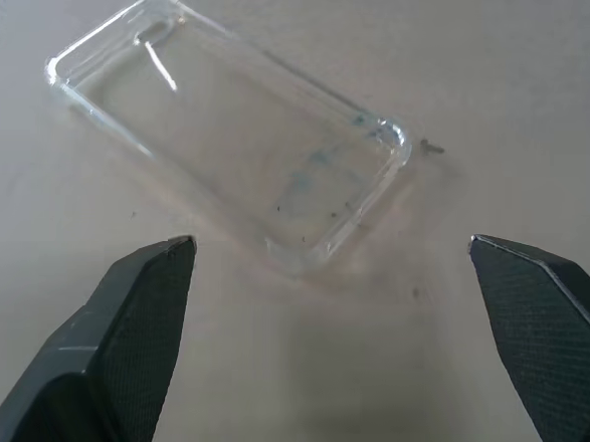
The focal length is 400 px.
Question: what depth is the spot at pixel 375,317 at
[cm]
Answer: 10.7cm

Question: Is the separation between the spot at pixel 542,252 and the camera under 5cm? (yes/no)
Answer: no

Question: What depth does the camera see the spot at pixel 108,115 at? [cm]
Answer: 13.6cm

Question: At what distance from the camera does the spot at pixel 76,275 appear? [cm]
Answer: 11.0cm

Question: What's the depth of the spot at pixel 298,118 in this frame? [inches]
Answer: 5.4in

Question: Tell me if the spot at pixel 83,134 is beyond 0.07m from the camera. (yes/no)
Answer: yes

